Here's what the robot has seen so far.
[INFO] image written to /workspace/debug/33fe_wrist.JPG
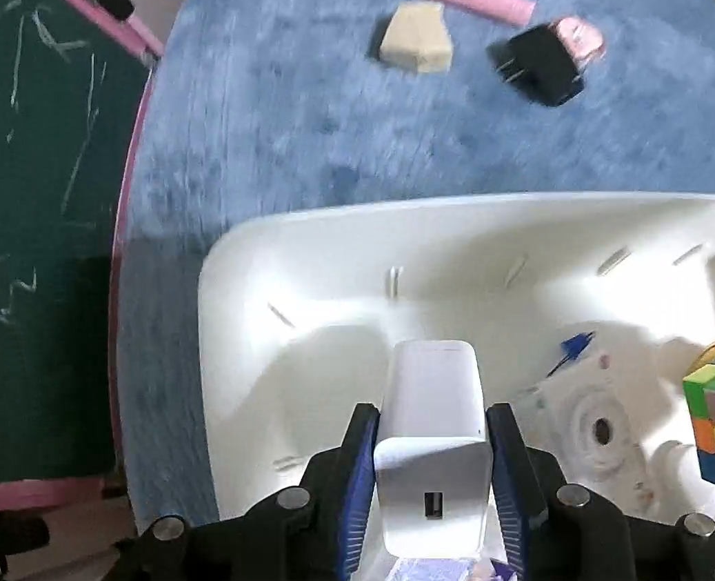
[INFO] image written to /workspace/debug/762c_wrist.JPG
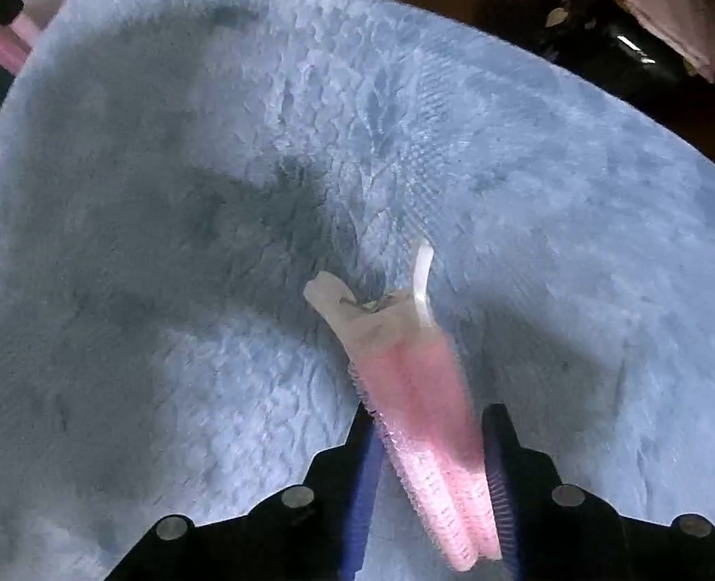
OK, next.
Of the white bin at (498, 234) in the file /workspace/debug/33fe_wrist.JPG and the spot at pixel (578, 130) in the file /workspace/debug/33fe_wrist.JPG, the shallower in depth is the white bin at (498, 234) in the file /workspace/debug/33fe_wrist.JPG.
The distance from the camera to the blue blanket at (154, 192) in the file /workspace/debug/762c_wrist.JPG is 16.1 cm.
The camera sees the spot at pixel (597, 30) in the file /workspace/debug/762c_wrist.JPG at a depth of 59.2 cm.
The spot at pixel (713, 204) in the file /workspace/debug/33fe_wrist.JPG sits 13.2 cm from the camera.
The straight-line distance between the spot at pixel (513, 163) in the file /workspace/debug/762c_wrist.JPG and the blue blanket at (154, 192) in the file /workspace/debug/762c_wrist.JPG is 16.1 cm.
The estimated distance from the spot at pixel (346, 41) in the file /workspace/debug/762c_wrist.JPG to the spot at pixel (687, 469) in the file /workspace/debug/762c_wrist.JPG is 30.9 cm.
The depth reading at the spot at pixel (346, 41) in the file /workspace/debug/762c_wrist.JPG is 17.9 cm.
